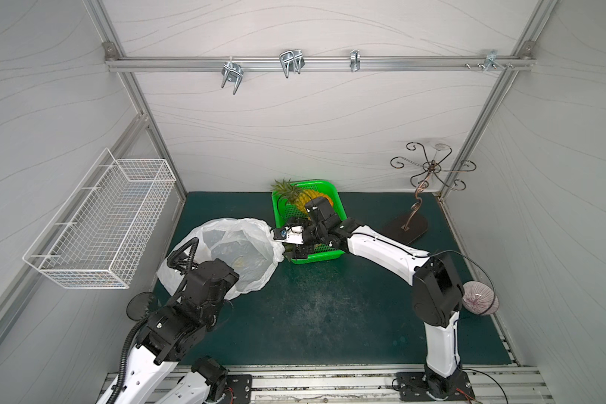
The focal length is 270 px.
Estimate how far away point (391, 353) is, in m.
0.818
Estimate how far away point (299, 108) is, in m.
0.947
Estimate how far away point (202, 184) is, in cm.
121.7
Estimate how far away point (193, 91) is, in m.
0.903
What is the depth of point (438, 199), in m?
1.249
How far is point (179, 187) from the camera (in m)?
1.193
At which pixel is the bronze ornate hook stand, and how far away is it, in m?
(413, 223), 1.072 m
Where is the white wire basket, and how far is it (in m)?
(97, 241), 0.689 m
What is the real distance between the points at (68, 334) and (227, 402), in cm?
42.0
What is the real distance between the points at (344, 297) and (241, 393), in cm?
41.7
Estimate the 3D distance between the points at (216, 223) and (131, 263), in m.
0.231
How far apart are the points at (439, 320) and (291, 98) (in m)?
0.797
